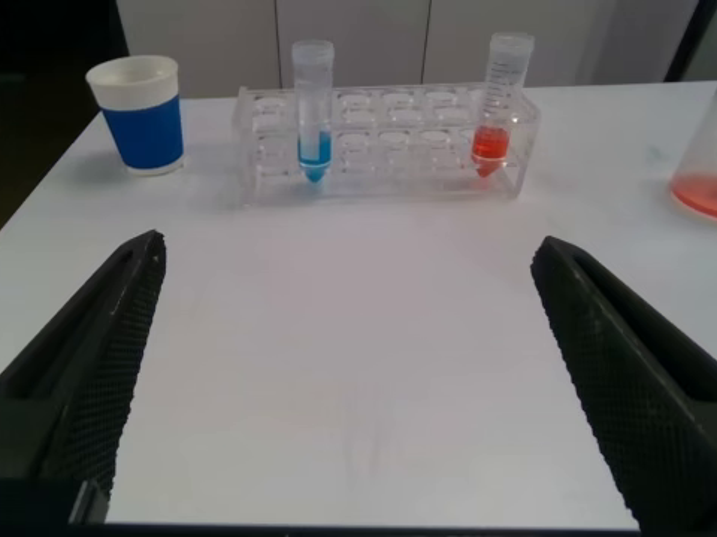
I need the length of the blue paper cup at (141, 118). [inches] 4.2
Could you tell me the width of the blue paper cup at (141, 118) in inches? 2.5
